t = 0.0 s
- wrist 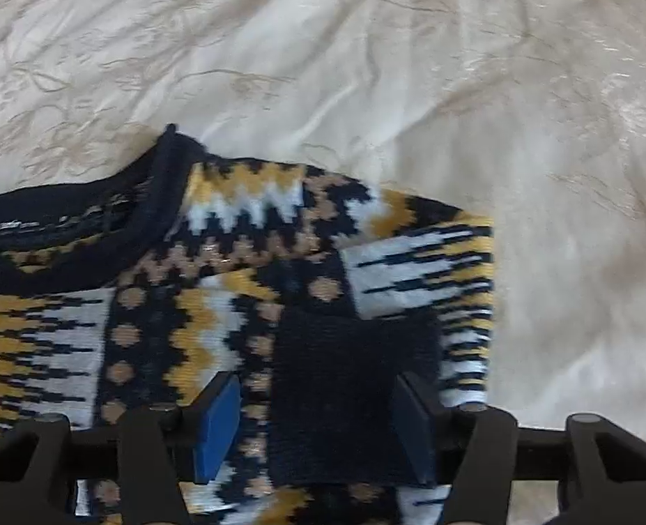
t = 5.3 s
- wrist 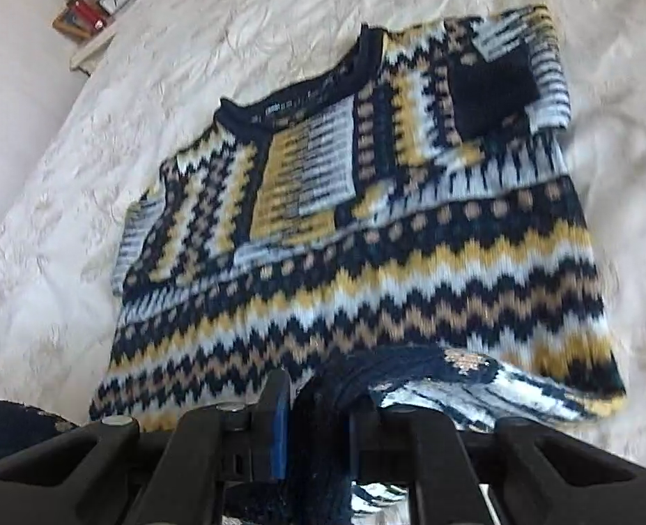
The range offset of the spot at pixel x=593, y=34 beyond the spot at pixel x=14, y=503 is 25.4 cm.
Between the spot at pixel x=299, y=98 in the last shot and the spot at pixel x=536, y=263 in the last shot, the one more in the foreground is the spot at pixel x=536, y=263 in the last shot.
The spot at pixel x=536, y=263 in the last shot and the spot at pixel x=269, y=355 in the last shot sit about 16.8 cm from each other.
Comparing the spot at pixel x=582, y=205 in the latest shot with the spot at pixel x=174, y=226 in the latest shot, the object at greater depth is the spot at pixel x=174, y=226 in the latest shot.
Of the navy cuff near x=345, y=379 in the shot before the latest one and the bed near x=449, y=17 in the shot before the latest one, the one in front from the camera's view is the navy cuff.
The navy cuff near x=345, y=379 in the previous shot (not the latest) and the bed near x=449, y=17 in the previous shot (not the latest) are 24.2 cm apart.
